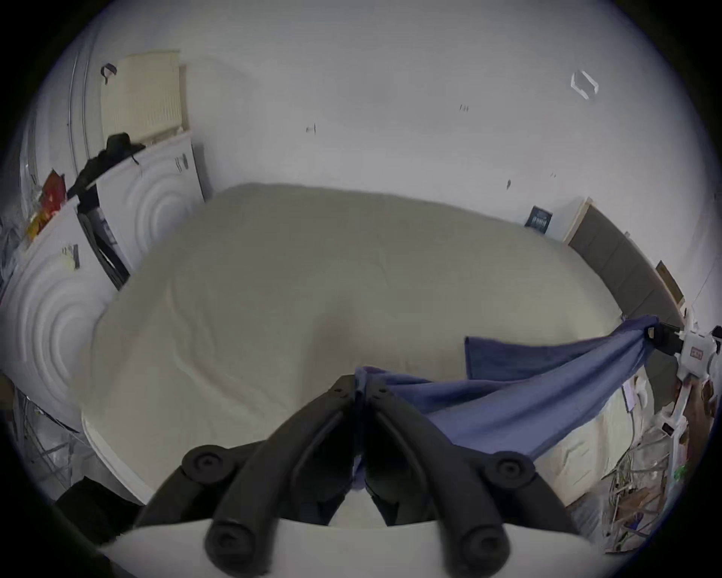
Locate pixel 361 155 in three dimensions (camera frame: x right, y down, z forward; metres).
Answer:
(-0.002, -0.594, 0.827)

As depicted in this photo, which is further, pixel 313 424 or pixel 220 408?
pixel 220 408

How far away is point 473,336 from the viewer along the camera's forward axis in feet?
1.332

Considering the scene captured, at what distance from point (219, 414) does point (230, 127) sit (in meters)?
1.158

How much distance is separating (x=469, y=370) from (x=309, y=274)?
1.313ft

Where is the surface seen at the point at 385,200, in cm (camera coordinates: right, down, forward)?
(10.2, -38.3, 85.5)

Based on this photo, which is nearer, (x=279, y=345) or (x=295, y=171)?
(x=279, y=345)

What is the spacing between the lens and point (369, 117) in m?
0.702

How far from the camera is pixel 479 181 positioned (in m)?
0.841

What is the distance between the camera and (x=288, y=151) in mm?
815

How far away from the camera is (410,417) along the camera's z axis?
72 mm

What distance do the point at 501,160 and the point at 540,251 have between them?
18.27 inches

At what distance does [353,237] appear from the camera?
61.5cm

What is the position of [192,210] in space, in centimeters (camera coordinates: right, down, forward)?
(-83.7, -39.5, 79.0)

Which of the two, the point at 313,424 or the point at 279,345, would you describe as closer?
the point at 313,424

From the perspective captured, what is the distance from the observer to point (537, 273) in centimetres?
60.6

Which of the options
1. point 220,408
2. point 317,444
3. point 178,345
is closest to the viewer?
point 317,444

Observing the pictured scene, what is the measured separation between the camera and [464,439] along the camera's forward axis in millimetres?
238

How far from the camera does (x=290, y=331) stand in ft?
1.250

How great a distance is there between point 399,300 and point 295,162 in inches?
32.95

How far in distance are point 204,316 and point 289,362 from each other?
0.228 m

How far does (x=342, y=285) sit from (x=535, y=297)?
1.892ft

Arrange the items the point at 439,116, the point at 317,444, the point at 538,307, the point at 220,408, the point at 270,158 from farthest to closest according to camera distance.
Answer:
the point at 270,158
the point at 439,116
the point at 538,307
the point at 220,408
the point at 317,444
